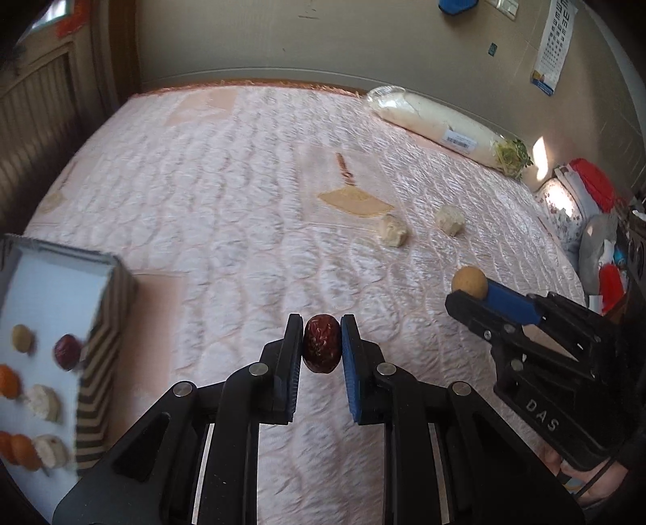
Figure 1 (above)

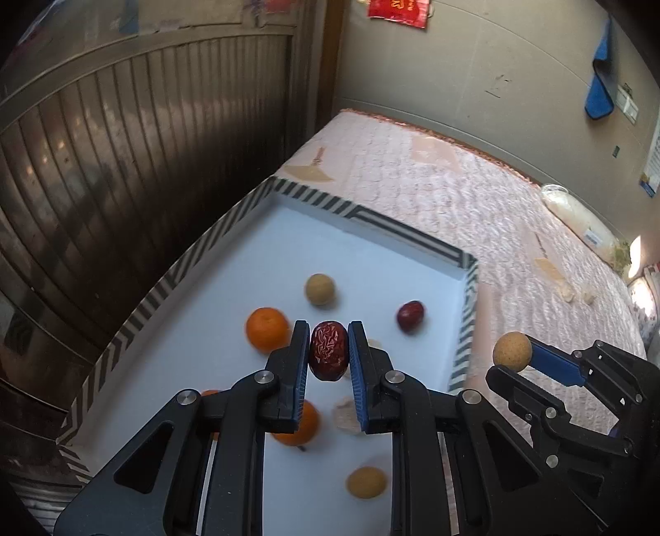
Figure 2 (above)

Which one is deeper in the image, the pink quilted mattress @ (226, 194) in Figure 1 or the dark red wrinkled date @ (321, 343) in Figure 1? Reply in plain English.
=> In terms of distance to the camera, between the dark red wrinkled date @ (321, 343) in Figure 1 and the pink quilted mattress @ (226, 194) in Figure 1 the larger belongs to the pink quilted mattress.
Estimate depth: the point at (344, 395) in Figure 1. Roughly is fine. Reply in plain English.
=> Along the camera's viewing axis, the point at (344, 395) in Figure 1 is 14 cm out.
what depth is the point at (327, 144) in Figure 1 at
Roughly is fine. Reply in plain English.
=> The range from the camera to the point at (327, 144) in Figure 1 is 29 cm.
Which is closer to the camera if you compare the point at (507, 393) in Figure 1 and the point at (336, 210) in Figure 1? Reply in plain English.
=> Of the point at (507, 393) in Figure 1 and the point at (336, 210) in Figure 1, nearest the camera position is the point at (507, 393) in Figure 1.
